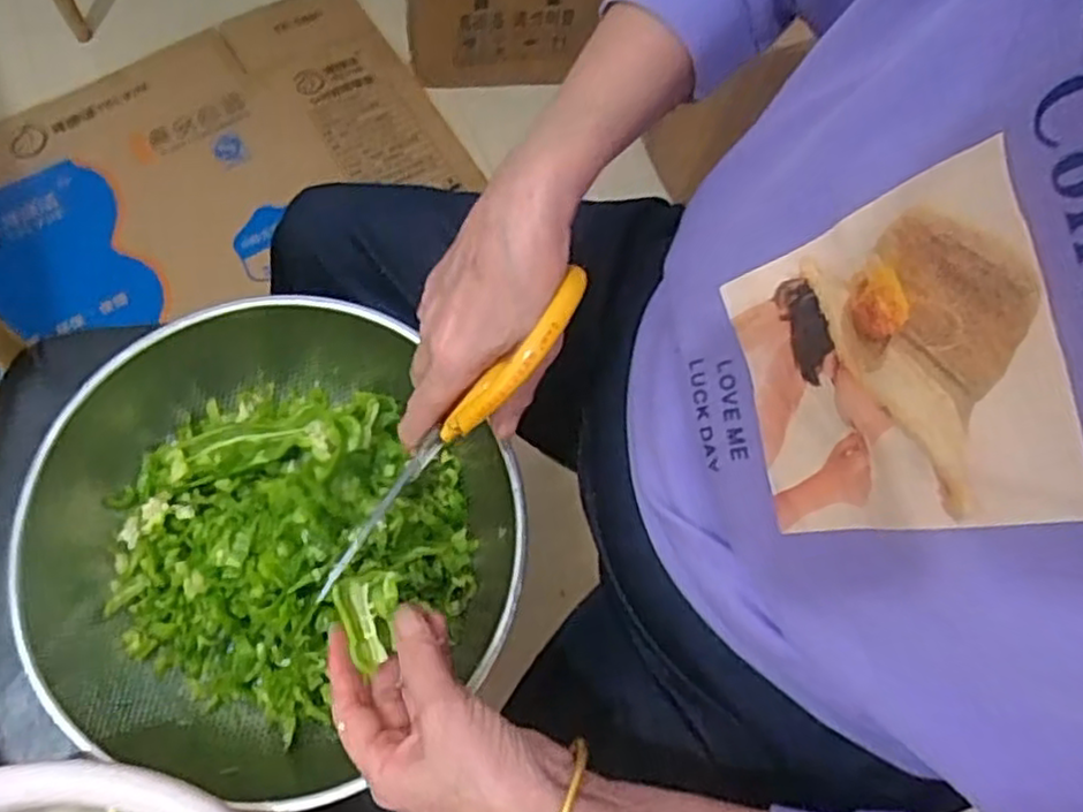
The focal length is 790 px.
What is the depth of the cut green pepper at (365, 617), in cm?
40.5
